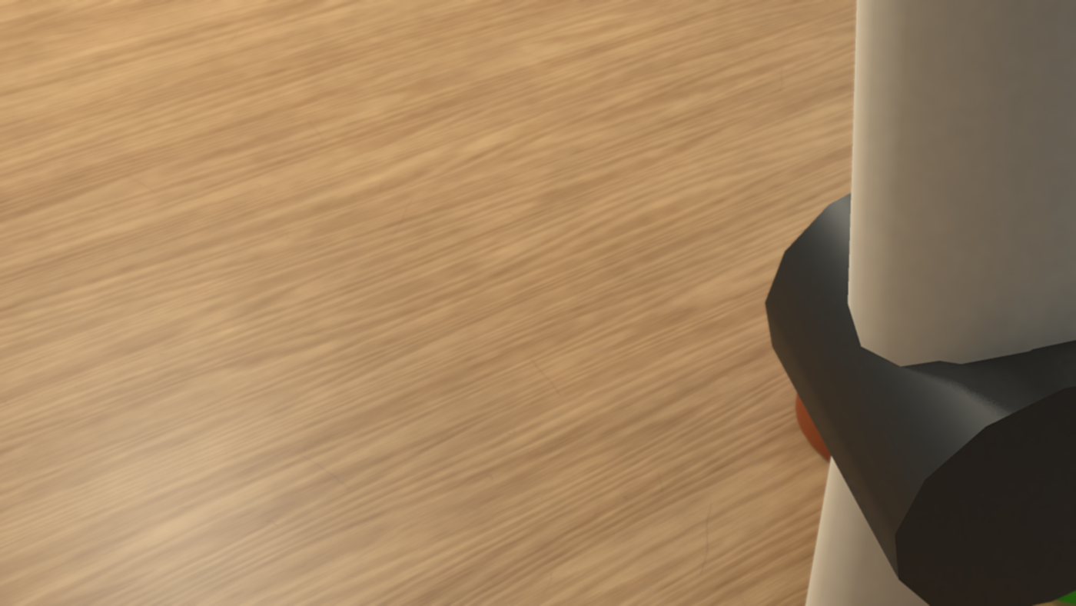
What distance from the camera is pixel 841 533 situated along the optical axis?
0.291 meters

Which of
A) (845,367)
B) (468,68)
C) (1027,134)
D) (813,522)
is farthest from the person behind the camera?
(468,68)

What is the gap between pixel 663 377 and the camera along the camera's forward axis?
0.536m

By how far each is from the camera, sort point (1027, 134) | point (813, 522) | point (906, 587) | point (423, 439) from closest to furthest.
1. point (1027, 134)
2. point (906, 587)
3. point (813, 522)
4. point (423, 439)

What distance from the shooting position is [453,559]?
46.0cm

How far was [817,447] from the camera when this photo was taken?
0.494m

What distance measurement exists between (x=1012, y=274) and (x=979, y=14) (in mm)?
54

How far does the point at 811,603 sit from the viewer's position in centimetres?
32.6

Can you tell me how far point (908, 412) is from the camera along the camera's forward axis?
23.6 centimetres

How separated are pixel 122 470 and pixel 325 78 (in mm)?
354

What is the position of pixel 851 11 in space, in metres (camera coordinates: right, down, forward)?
(0.222, -0.206, 0.823)

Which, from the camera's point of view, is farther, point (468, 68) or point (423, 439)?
point (468, 68)

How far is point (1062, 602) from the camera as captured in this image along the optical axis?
0.431 metres

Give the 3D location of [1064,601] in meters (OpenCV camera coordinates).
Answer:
(0.195, 0.111, 0.431)

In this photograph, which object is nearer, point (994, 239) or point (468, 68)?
point (994, 239)

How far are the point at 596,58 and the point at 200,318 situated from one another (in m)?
0.337

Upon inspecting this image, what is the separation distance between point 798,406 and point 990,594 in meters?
0.251

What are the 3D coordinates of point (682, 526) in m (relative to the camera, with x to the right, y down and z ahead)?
(0.058, 0.090, 0.468)

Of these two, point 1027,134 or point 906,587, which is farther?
point 906,587

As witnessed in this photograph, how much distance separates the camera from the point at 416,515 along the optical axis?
1.568ft

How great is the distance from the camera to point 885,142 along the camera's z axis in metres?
0.215

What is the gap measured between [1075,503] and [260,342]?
0.409 meters

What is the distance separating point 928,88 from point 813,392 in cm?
9.2
